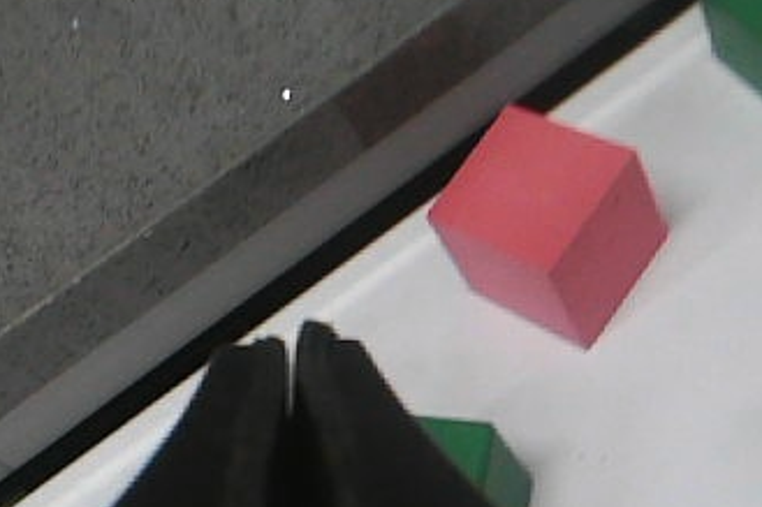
**Question:** Tell me how far into the scene the pink cube located at (550, 223) sits, measured from the camera. I need it in centimetres. Answer in JSON.
**Answer:** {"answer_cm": 42.2}

**Question:** How wide do my fingers need to spread to hold the pink cube located at (550, 223), in centimetres? Answer in JSON.
**Answer:** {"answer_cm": 8.1}

